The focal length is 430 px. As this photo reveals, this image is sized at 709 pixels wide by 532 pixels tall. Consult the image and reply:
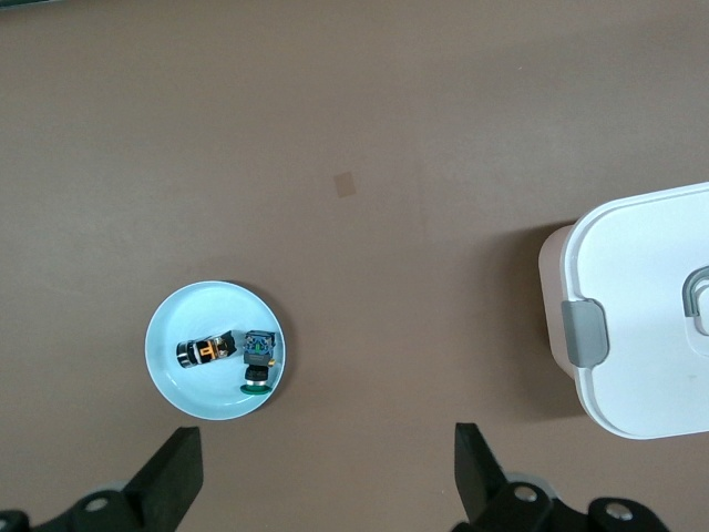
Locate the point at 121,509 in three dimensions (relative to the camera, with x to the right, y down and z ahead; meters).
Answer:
(-0.056, 0.057, 0.102)

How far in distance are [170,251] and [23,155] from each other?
23.3 centimetres

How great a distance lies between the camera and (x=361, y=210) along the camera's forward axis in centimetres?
55.9

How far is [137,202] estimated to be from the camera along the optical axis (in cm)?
56.7

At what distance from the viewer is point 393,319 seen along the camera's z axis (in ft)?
1.861

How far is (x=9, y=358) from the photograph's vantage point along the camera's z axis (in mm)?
587

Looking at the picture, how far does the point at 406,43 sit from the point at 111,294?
0.510 metres

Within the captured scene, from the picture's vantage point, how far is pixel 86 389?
1.927ft

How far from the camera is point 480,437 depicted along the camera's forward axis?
0.445 ft

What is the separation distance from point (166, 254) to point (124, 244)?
59mm

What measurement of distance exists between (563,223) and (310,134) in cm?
34.6

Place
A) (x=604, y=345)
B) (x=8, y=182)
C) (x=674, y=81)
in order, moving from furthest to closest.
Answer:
1. (x=8, y=182)
2. (x=674, y=81)
3. (x=604, y=345)

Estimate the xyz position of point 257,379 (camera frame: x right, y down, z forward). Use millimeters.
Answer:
(-128, 138, 544)

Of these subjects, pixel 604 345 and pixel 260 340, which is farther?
pixel 260 340

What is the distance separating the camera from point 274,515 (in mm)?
591

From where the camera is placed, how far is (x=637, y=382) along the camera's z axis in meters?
0.410

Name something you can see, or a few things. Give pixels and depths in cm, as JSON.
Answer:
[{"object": "blue plate", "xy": [211, 388], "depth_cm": 58.1}]

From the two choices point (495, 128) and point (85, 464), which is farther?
point (85, 464)
